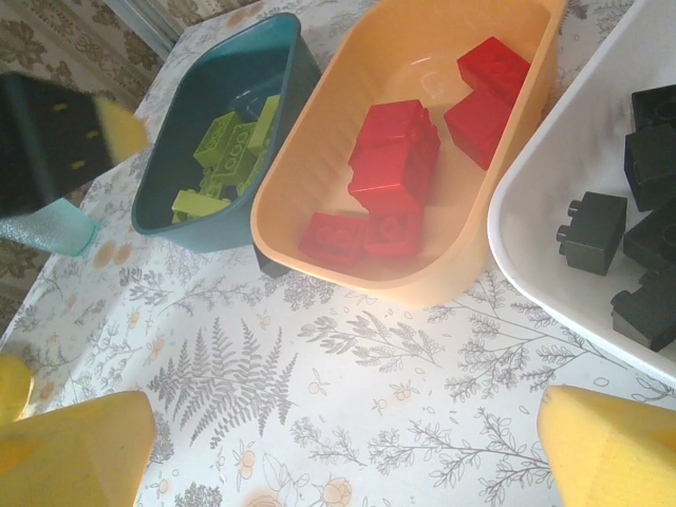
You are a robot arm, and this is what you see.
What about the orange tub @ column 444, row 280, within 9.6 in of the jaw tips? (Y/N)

Y

